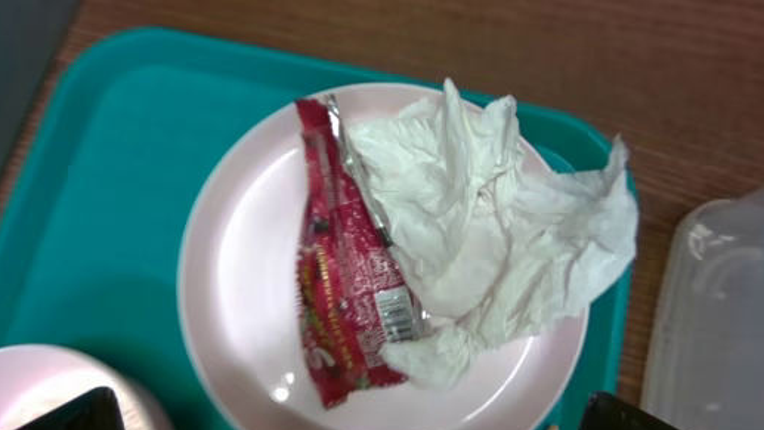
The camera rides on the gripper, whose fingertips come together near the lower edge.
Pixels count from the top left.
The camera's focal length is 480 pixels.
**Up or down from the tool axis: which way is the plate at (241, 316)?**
down

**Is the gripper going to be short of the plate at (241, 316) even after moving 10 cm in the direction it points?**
yes

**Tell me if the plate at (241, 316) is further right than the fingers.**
no

